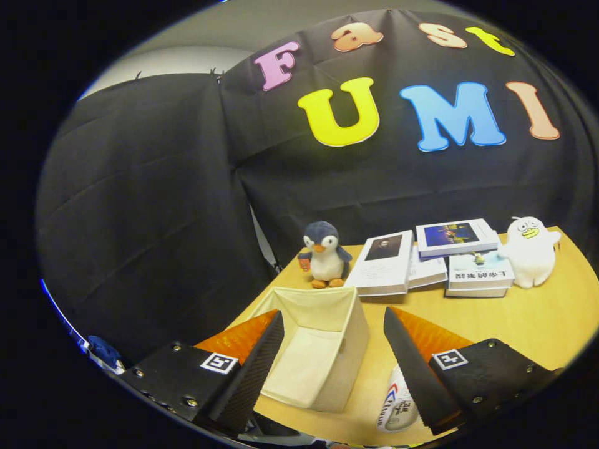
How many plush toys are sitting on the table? Two plush toys
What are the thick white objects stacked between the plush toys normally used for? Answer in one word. Reading
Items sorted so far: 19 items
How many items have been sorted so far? So far, 19 items have been sorted.
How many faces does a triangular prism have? Five faces
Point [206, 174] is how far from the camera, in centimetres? 96.1
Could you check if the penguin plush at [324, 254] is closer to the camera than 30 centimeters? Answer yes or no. No.
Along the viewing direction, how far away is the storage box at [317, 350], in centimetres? 40.6
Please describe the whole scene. A two-fingered gripper with orange and black jaws reaches toward a light wooden table holding an open cream fabric box, a white can or bottle, some books and a couple of soft toys. Behind the table hangs a black cloth backdrop with colourful letters on it.
